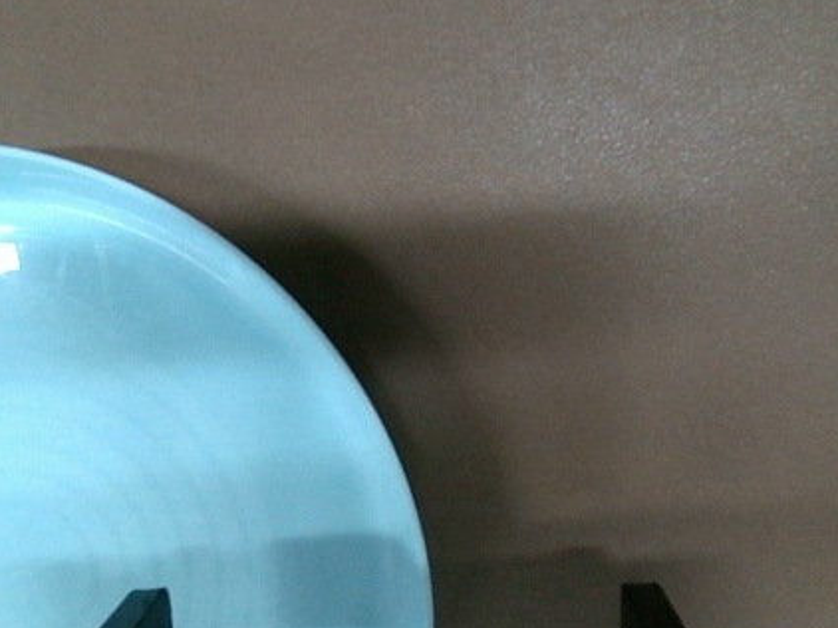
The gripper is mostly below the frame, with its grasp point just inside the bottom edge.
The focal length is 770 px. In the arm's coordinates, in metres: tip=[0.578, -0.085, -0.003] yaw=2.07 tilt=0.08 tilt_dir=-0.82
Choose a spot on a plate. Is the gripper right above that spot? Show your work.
Plate: pixel (68, 477)
Where the gripper would land: (397, 601)
Error right in the image ≈ -0.073 m
Error up in the image ≈ 0.025 m
Image right, in the arm's axes = (cos(yaw), sin(yaw)) = (cos(2.07), sin(2.07)) = (-0.479, 0.878)
Image up, in the arm's axes = (-sin(yaw), cos(yaw)) = (-0.878, -0.479)
Move = error right × image right + error up × image up = -0.073 × (-0.479, 0.878) + 0.025 × (-0.878, -0.479) = (0.013, -0.076) m
New position = tip + move = (0.578, -0.085) + (0.013, -0.076) = (0.591, -0.161) m
Distance to move = √(0.013² + (-0.076)²) = 0.077 m
Lined up (within 0.02 m)? 0.077 ≥ 0.02, so no
